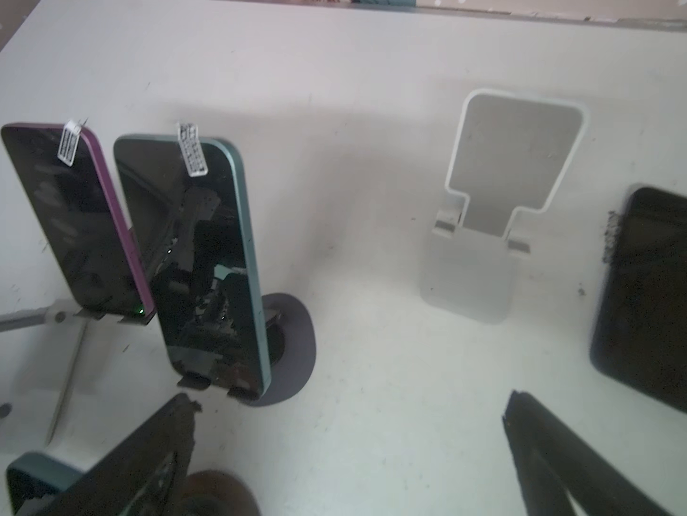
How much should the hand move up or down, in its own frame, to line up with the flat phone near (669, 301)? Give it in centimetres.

Down 6.2 centimetres.

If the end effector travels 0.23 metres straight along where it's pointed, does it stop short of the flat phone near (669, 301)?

Nope.

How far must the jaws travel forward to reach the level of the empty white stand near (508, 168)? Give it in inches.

~5.2 inches.

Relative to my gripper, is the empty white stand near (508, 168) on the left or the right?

Right.

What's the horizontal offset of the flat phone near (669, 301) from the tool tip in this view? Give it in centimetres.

Right 23.1 centimetres.

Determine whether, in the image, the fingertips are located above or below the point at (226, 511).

Above.

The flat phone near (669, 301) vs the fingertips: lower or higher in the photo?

Higher.

